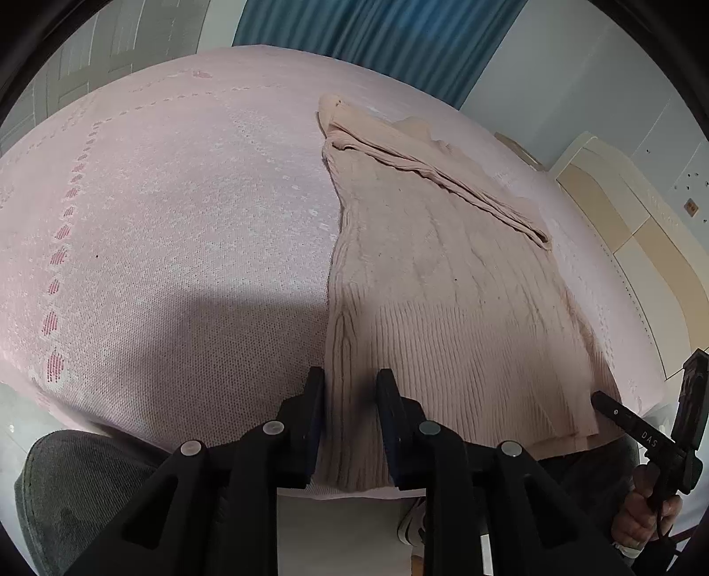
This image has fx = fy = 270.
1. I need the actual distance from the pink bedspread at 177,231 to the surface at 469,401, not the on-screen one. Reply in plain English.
About 20.1 centimeters, straight-line.
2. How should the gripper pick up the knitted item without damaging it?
Pinch a folded edge gently and lift slowly so the knit doesn't snag or stretch.
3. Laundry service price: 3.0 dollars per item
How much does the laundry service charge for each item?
It charges 3.0 dollars per item.
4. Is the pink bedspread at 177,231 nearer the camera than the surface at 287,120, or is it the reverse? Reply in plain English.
The pink bedspread at 177,231, by the look of it.
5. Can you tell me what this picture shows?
A black gripper reaches toward a beige knitted garment laid on a pink patterned bed cover, with a blue curtain behind and a person's hand holding another gripper at the right.
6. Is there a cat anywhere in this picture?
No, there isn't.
